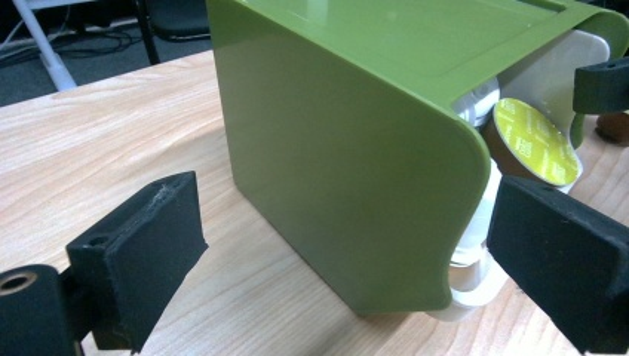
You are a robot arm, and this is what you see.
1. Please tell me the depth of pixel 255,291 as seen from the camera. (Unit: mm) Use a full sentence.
Pixel 255,291 sits 176 mm from the camera.
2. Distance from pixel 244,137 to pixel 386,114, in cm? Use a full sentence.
The distance of pixel 386,114 from pixel 244,137 is about 10 cm.
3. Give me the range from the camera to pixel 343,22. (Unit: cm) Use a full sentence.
Pixel 343,22 appears at a camera distance of 13 cm.
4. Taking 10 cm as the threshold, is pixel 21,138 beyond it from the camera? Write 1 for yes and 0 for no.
1
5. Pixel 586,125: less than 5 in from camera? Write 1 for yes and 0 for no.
0
